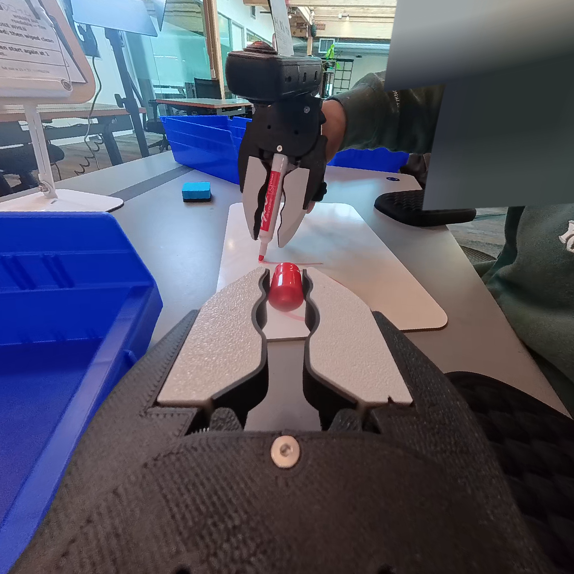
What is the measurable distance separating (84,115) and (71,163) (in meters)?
1.99

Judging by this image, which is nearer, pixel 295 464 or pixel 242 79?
pixel 295 464

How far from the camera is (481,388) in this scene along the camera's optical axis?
162 mm

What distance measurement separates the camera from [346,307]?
97 millimetres

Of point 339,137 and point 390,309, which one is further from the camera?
point 339,137

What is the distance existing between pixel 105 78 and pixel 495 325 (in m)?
6.32

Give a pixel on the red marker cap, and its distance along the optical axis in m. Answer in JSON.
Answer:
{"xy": [285, 292], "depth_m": 0.119}

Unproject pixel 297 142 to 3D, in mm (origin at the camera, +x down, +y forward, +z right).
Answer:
(-146, 243, 10)

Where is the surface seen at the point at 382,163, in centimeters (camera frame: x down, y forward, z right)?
(-35.4, 68.9, 27.4)

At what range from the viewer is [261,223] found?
0.28 metres

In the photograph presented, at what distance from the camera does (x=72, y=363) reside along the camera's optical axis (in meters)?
0.18

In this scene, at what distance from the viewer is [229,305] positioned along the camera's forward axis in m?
0.10

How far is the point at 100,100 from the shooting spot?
4.09 metres

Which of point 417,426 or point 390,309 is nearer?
point 417,426

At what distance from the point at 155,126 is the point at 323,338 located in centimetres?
471.8

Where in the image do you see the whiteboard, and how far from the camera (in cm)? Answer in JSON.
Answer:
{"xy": [357, 248], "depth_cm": 33.9}

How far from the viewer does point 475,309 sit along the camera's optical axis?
252mm

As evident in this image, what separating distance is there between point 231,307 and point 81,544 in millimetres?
67

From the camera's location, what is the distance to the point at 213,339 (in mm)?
81

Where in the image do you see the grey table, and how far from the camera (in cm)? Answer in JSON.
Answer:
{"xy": [174, 230], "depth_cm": 35.5}
